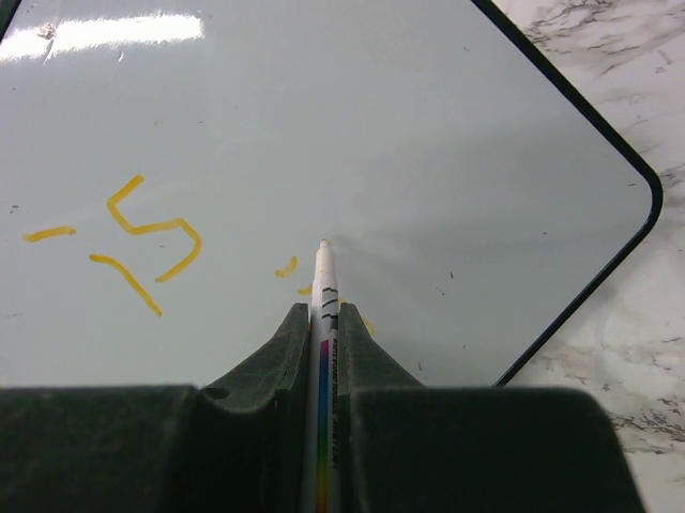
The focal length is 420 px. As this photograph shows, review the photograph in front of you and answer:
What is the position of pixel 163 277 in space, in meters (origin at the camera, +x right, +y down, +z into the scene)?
(-0.088, 0.009, 0.203)

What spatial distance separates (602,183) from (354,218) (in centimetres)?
12.6

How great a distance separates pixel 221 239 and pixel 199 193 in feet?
0.077

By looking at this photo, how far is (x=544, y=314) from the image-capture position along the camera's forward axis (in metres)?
0.231

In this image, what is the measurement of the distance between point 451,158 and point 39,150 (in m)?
0.183

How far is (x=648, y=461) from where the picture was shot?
0.219m

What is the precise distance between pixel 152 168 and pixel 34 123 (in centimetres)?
4.9

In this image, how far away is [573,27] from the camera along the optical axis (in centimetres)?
29.6

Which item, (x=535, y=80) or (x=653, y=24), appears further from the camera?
(x=653, y=24)

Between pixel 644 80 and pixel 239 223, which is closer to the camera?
pixel 239 223

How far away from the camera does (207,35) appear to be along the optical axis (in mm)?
172

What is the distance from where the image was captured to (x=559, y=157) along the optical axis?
0.665 ft

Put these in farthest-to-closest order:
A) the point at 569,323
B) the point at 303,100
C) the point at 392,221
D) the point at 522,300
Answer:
1. the point at 569,323
2. the point at 522,300
3. the point at 392,221
4. the point at 303,100

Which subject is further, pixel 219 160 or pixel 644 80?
pixel 644 80

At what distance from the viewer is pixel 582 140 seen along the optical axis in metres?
0.202

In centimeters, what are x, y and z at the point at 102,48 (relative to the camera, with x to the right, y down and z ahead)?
(-9.9, -8.6, 16.9)

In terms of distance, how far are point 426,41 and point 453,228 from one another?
8.6 cm

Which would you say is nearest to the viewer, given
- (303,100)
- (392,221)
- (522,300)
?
(303,100)

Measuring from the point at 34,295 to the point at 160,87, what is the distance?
0.117 metres

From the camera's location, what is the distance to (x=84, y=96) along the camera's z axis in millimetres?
174

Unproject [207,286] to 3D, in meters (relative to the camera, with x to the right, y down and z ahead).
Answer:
(-0.068, 0.014, 0.207)

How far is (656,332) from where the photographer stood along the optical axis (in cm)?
22.9

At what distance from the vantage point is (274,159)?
190mm
